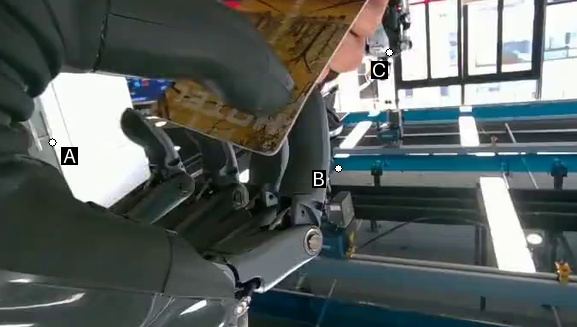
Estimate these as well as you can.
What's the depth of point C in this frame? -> 4.3 meters
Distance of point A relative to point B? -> 3.2 meters
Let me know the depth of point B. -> 4.9 meters
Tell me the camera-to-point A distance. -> 3.2 meters
